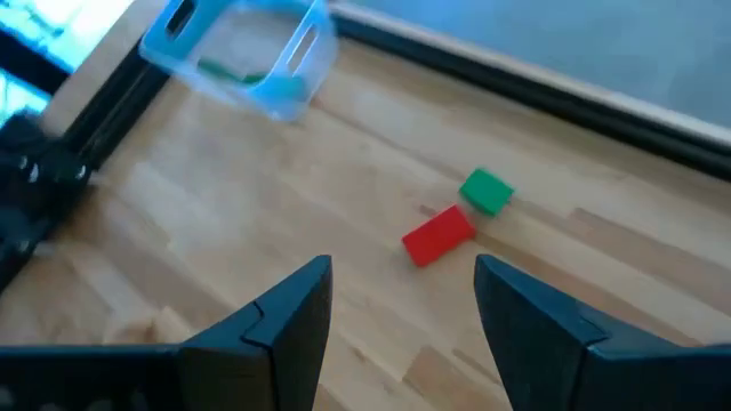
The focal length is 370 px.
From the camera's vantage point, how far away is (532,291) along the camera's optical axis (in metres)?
0.080

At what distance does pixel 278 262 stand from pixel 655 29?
16.93 inches

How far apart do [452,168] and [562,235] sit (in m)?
0.114

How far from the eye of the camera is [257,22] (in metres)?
0.497

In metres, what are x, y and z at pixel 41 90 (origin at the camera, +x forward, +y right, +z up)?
(0.692, -0.626, 0.220)

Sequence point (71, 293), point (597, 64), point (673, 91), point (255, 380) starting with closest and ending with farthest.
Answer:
point (255, 380) < point (673, 91) < point (597, 64) < point (71, 293)

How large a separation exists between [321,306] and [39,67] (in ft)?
2.926

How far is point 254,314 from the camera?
0.069m

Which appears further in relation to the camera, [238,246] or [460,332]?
[238,246]

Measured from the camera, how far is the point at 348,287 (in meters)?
0.349

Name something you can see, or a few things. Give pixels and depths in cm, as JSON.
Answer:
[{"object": "green cube", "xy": [487, 191], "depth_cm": 32.1}, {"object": "red bar", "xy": [438, 235], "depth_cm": 32.9}]

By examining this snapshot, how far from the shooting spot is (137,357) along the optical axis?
0.035 metres

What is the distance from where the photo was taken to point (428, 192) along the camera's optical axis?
0.358m

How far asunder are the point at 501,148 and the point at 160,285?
1.279ft

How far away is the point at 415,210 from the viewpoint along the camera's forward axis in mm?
356

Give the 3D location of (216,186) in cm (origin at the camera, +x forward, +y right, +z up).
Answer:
(42.8, -18.1, 2.3)

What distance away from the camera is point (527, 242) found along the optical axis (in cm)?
32.0

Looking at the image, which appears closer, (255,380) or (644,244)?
(255,380)
